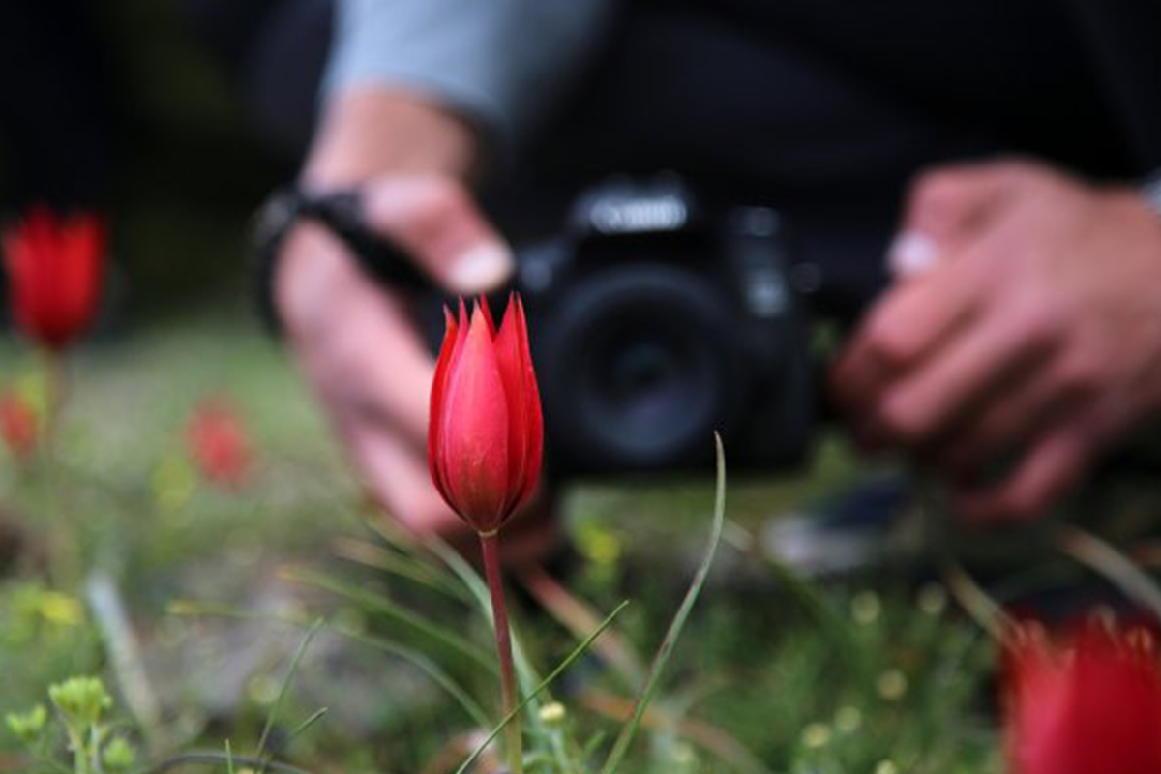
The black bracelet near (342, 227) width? 2.4 inches wide.
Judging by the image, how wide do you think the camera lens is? Around 2.7 inches across.
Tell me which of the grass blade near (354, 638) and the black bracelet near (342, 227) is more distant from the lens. That's the black bracelet.
